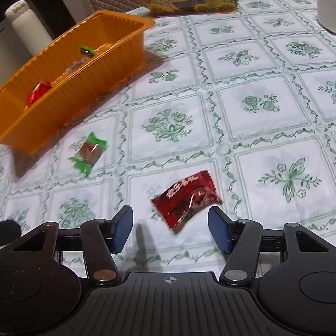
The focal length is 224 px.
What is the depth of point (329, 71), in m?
0.209
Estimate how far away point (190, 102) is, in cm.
24.2
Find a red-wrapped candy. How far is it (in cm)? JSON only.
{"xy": [187, 198], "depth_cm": 16.9}
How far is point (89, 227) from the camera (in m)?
0.088
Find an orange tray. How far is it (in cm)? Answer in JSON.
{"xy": [60, 106], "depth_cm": 25.9}
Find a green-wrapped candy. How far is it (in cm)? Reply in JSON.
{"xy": [88, 154], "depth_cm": 22.8}
